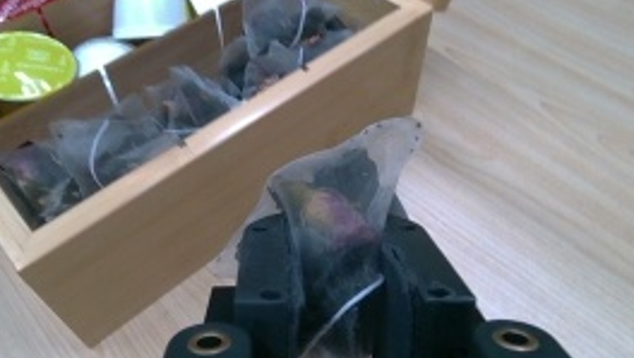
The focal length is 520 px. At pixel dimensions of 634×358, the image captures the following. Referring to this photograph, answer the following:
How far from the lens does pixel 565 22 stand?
392 mm

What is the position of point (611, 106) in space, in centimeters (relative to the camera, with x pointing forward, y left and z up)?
(33.8, -18.2, 4.4)

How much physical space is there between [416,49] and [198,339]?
249 mm

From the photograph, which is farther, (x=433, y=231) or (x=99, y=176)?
(x=433, y=231)

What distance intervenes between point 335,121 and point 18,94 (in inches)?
6.15

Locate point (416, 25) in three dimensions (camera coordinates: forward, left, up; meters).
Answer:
(0.276, -0.050, 0.078)

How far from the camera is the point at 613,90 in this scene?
1.139ft

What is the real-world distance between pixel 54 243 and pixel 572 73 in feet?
1.08

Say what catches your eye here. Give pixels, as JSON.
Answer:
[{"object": "pyramid tea bag", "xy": [342, 229]}]

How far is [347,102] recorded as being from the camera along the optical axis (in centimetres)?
27.1

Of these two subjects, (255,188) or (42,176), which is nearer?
(42,176)

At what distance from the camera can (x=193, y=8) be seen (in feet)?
0.97

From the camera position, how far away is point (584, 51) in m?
0.37

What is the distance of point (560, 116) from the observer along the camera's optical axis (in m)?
0.33

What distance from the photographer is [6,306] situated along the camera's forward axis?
0.810 feet

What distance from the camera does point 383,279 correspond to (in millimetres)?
91

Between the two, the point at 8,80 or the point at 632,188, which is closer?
the point at 8,80

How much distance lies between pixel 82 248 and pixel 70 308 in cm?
3.3
